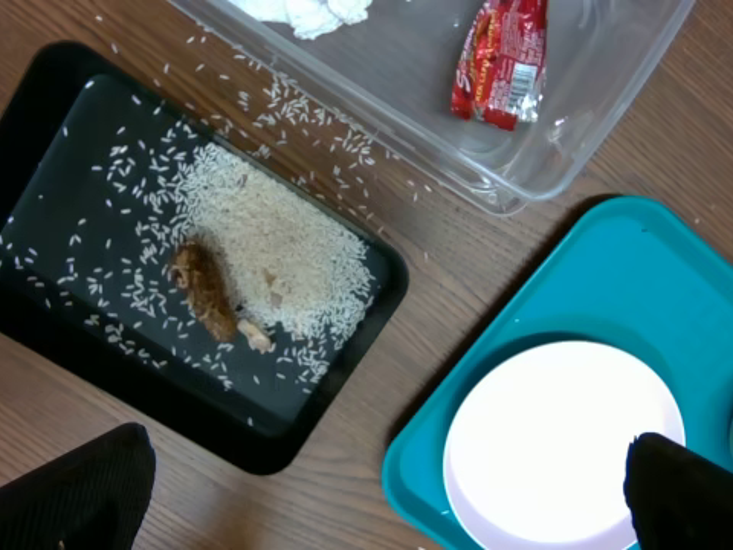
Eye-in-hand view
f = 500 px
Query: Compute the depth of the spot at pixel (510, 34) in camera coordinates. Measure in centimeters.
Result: 31.5 centimeters
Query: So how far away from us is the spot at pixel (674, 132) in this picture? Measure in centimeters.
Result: 35.4 centimeters
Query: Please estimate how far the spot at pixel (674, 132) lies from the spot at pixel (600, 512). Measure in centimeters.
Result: 30.5 centimeters
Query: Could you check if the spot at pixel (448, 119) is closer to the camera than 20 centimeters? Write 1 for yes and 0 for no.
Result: 0
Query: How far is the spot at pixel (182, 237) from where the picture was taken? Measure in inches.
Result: 14.2 inches
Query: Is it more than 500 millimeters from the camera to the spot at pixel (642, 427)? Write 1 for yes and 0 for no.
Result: 0
